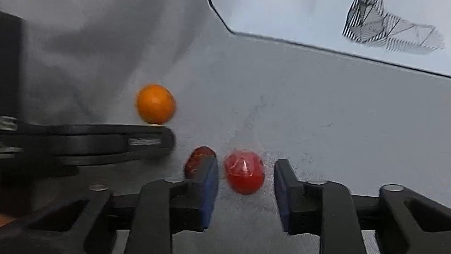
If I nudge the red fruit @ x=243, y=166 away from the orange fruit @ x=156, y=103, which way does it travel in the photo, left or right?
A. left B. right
B
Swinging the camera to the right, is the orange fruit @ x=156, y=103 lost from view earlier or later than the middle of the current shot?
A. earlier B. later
A
